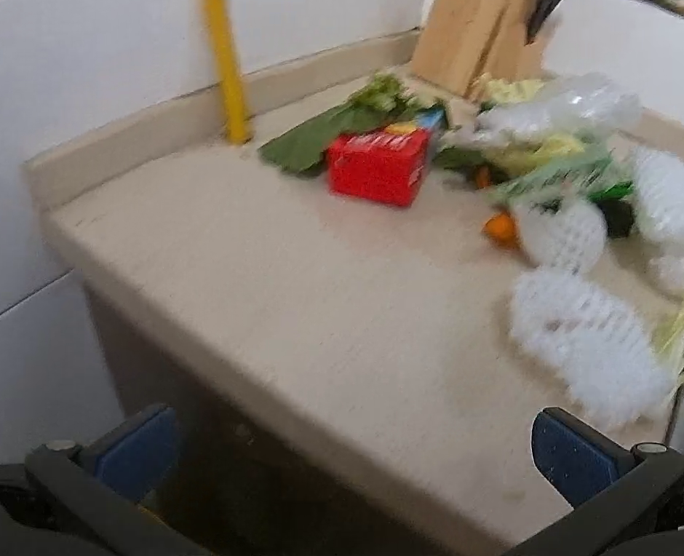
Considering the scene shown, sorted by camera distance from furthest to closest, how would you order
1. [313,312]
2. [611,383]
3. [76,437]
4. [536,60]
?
1. [536,60]
2. [76,437]
3. [313,312]
4. [611,383]

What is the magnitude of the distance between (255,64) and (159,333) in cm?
31.0

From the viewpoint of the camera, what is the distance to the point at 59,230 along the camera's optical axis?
36.8 cm

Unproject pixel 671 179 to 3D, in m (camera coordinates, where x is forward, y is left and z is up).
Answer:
(0.344, -0.245, 0.074)

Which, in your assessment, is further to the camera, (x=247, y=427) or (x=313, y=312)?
(x=247, y=427)

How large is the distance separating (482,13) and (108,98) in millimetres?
406

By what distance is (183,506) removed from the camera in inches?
24.91

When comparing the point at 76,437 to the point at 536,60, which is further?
the point at 536,60

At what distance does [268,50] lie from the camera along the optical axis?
51.4 centimetres

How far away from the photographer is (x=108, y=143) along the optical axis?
398mm

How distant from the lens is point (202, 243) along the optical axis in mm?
358

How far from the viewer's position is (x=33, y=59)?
1.052ft

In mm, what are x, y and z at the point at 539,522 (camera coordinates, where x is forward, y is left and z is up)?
(220, -91, -113)

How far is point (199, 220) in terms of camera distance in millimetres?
377

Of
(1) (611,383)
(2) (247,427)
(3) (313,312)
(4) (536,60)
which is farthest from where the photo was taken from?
(4) (536,60)

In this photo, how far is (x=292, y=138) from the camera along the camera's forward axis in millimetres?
444

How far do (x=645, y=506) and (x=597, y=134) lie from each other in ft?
1.111

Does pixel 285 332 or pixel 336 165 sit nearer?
pixel 285 332

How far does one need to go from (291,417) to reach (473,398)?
96 millimetres

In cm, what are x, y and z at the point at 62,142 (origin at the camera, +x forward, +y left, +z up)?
(37.6, 22.0, 10.7)

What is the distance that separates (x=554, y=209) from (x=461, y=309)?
91mm

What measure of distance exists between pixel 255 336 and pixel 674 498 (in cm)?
24.6

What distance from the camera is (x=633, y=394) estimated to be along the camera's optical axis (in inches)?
9.85
